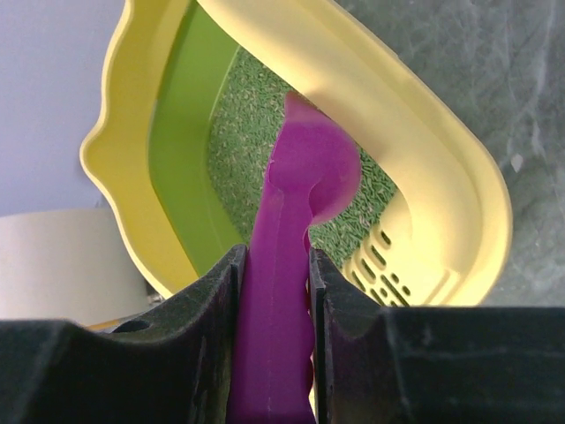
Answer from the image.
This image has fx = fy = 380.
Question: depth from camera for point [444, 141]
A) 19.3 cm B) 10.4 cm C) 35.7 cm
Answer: A

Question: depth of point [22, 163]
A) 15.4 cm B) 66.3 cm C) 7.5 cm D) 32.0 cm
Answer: B

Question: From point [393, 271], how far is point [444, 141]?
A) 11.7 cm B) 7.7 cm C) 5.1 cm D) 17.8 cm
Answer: B

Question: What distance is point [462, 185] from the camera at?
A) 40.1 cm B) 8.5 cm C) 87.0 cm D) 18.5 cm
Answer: D

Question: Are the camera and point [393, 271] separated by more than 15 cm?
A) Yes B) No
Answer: A

